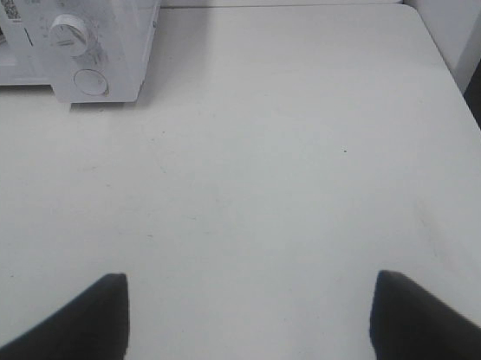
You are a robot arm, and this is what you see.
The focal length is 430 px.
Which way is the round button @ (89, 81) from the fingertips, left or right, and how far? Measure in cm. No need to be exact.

17 cm left.

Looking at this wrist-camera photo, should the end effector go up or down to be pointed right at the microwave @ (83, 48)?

Up.

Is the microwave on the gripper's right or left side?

Left.

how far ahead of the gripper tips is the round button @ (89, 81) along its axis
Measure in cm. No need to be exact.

About 40 cm.

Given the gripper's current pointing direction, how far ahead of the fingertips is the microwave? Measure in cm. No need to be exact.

About 36 cm.

